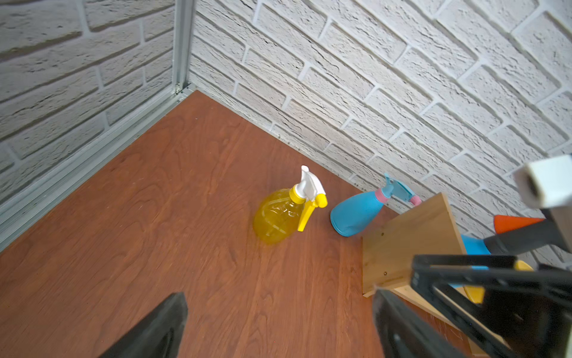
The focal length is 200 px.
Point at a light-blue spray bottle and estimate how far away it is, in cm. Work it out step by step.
Position in the image: (355, 214)
Edge pixels: (331, 222), (407, 186)
Size in pixels = √((407 − 331)² + (222 − 186)²) = 84 px
Physical size ≈ 19.2 cm
Depth = focal length × physical size / size in pixels = 200 × 19.2 / 84 = 45.7 cm
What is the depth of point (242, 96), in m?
0.60
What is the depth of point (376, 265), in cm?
46.4
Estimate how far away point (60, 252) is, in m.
0.28
